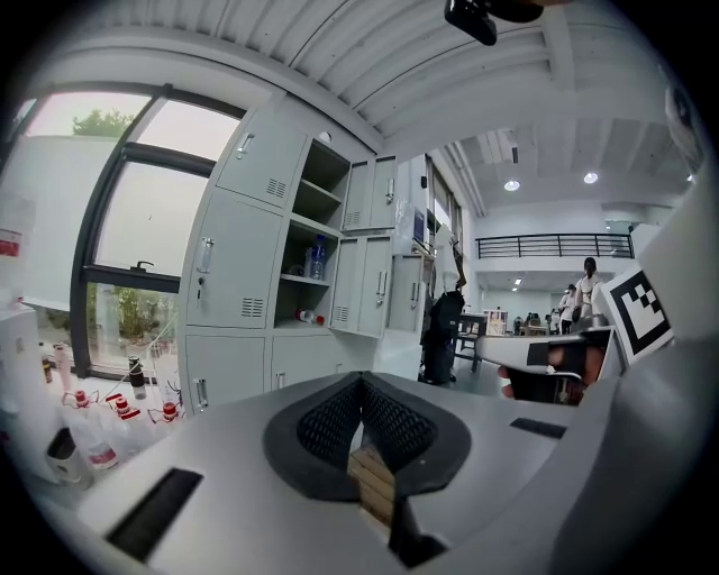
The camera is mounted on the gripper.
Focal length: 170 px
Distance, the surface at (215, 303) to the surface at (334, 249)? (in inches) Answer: 22.2
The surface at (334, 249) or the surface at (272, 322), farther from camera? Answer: surface at (334, 249)
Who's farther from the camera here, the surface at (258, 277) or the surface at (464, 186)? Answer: surface at (464, 186)
